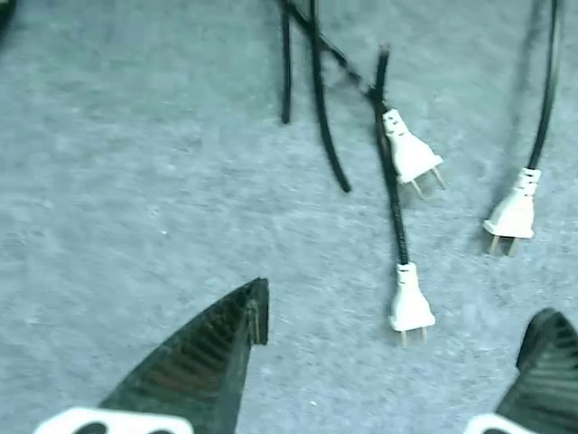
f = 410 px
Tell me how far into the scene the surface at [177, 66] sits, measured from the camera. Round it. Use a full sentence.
The surface at [177, 66] lies at roughly 21 cm from the camera.

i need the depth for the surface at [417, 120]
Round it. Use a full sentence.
Relative to the camera, the surface at [417, 120] sits at a depth of 23 cm.

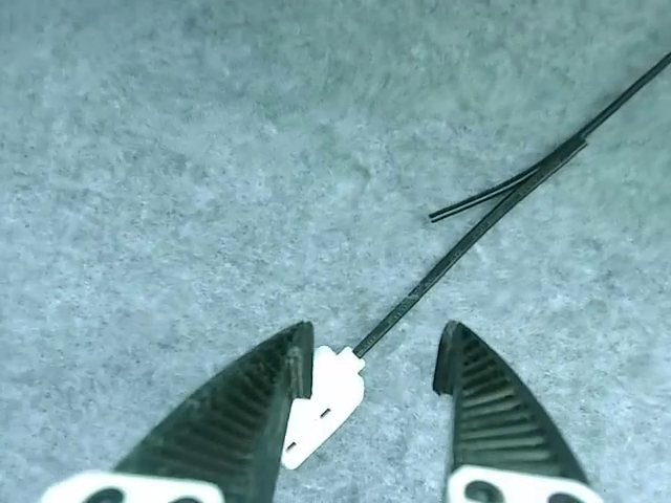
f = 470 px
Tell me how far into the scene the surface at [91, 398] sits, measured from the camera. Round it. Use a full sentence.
The surface at [91, 398] lies at roughly 23 cm from the camera.

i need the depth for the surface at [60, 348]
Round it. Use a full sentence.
Relative to the camera, the surface at [60, 348] sits at a depth of 22 cm.

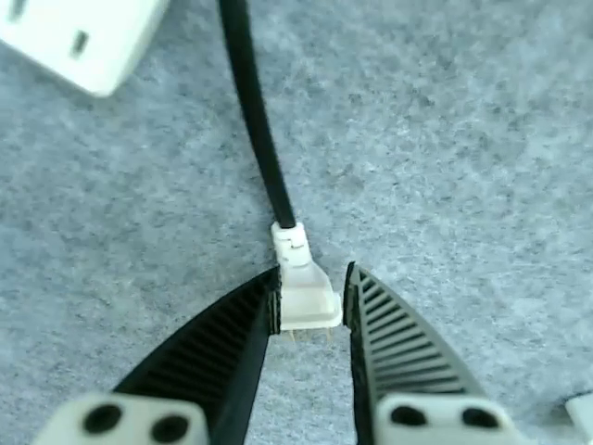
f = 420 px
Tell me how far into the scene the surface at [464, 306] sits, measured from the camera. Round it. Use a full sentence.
The surface at [464, 306] lies at roughly 14 cm from the camera.

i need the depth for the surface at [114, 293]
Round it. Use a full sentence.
Relative to the camera, the surface at [114, 293] sits at a depth of 15 cm.

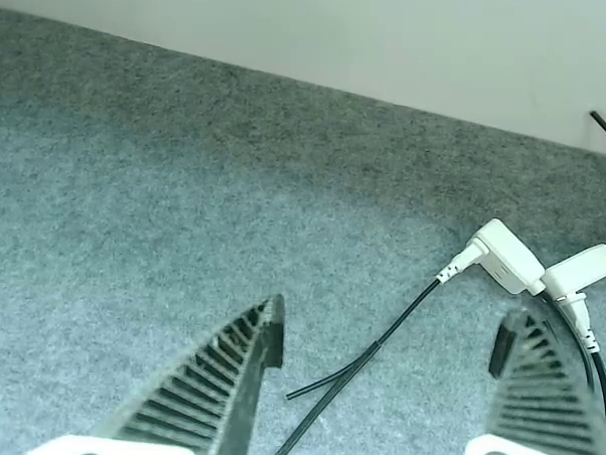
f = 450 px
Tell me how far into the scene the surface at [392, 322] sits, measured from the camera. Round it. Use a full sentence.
The surface at [392, 322] lies at roughly 32 cm from the camera.

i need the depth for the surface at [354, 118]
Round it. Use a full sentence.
Relative to the camera, the surface at [354, 118] sits at a depth of 38 cm.

